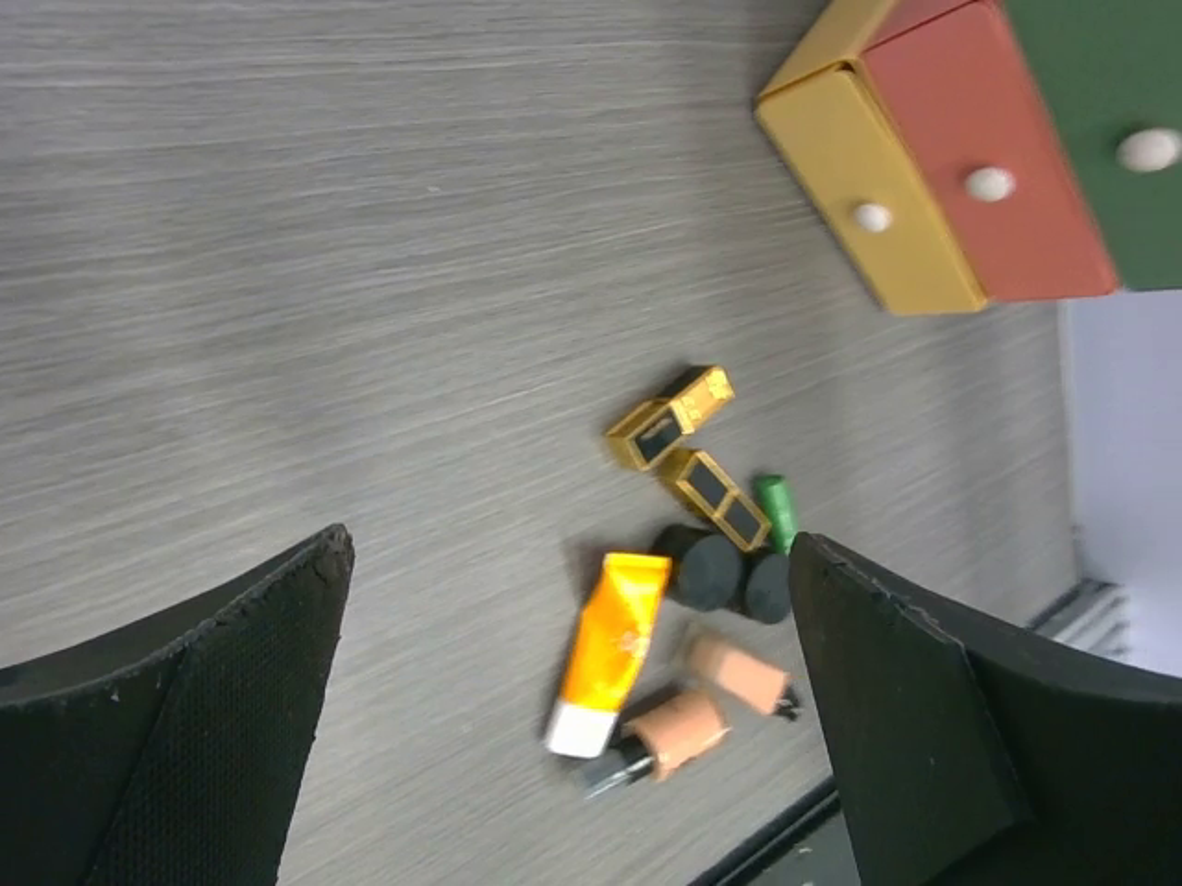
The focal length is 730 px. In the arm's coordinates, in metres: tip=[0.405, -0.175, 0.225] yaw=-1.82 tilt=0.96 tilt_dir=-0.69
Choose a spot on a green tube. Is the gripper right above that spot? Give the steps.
Green tube: at (772, 493)
Spot straight below the gripper: (342, 470)
Gap right in the image ≈ 0.257 m
Gap up in the image ≈ -0.024 m
Image right, in the arm's axes = (cos(yaw), sin(yaw)) = (cos(-1.82), sin(-1.82)) = (-0.247, -0.969)
Image up, in the arm's axes = (-sin(yaw), cos(yaw)) = (0.969, -0.247)
Move = gap right × image right + gap up × image up = 0.257 × (-0.247, -0.969) + (-0.024) × (0.969, -0.247) = (-0.087, -0.243) m
Goal = tip + move = (0.405, -0.175) + (-0.087, -0.243) = (0.318, -0.418) m
Distance to move = √((-0.087)² + (-0.243)²) = 0.258 m
Lined up (within 0.02 m)? 0.258 ≥ 0.02, so no
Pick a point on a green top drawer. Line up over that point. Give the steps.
Green top drawer: at (1101, 56)
Spot straight below the gripper: (342, 470)
Gap right in the image ≈ 0.279 m
Gap up in the image ≈ 0.179 m
Image right, in the arm's axes = (cos(yaw), sin(yaw)) = (cos(-1.82), sin(-1.82)) = (-0.247, -0.969)
Image up, in the arm's axes = (-sin(yaw), cos(yaw)) = (0.969, -0.247)
Move = gap right × image right + gap up × image up = 0.279 × (-0.247, -0.969) + 0.179 × (0.969, -0.247) = (0.105, -0.315) m
Goal = tip + move = (0.405, -0.175) + (0.105, -0.315) = (0.510, -0.490) m
Distance to move = √(0.105² + (-0.315)²) = 0.332 m
Already lined up (within 0.02 m)? 0.332 ≥ 0.02, so no
